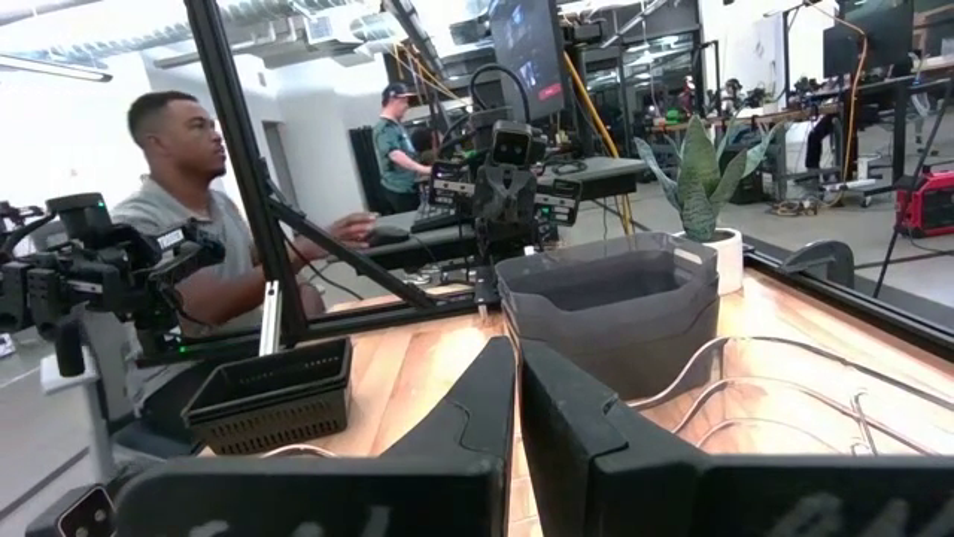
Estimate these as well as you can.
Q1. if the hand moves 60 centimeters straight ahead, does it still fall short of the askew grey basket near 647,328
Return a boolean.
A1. False

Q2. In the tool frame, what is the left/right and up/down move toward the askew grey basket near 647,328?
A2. Right 14.8 centimeters and down 15.2 centimeters.

